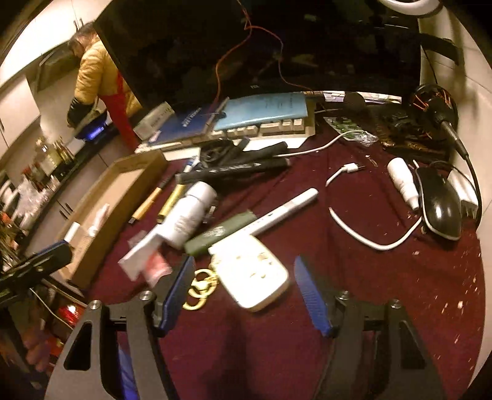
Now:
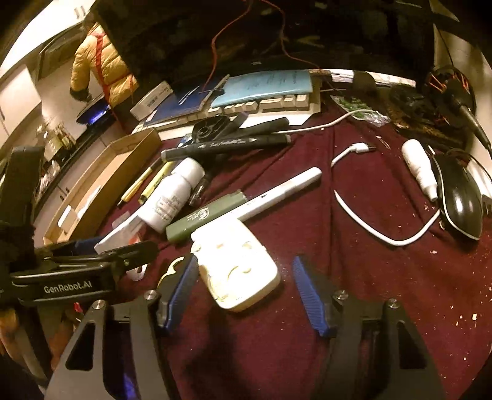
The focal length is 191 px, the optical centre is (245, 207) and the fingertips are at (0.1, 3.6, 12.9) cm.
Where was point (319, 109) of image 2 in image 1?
[314, 131]
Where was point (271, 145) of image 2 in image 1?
[273, 168]
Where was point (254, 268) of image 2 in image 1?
[268, 274]
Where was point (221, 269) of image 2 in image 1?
[240, 276]
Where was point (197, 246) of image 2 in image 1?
[217, 259]
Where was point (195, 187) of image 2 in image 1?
[208, 207]
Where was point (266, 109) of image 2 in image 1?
[265, 132]
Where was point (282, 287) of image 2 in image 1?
[290, 290]
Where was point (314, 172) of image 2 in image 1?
[311, 192]
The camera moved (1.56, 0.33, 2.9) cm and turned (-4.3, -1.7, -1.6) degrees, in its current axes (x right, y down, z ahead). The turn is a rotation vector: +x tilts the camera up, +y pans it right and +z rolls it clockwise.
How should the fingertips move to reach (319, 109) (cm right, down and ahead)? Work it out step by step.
In image 1: (314, 131)
Lens distortion: too large to triangulate
Estimated depth ~ 23.9 cm
Right of the camera ~ 11.0 cm
Down from the camera ~ -14.4 cm
Offset = (right, down, depth) - fingertips = (11.0, -14.4, 23.9) - (0.1, 3.6, 12.9) = (10.9, -18.0, 11.0) cm
Between the fingers? no
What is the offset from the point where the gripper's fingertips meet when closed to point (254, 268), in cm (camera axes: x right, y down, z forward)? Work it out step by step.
In image 1: (268, 274)
Lens distortion: small
With the camera's turn undone = (268, 274) rotated by (4.3, 1.7, 1.6) degrees = (272, 259)
Shift in x = 272 - 254 = 18 px
Pixels from centre = 272 - 245 = 27 px
Depth = (focal length * move right - pixels from centre * move ahead) / shift = (191 * 1.56 - 27 * 2.9) / 18 = (297.96 - 78.3) / 18 = 219.66 / 18 = 12.2 cm
Right of the camera ~ 0.6 cm
Down from the camera ~ 4.1 cm
Offset = (right, down, depth) - fingertips = (0.6, 4.1, 12.2) - (0.1, 3.6, 12.9) = (0.5, 0.5, -0.7) cm
Between the fingers? yes
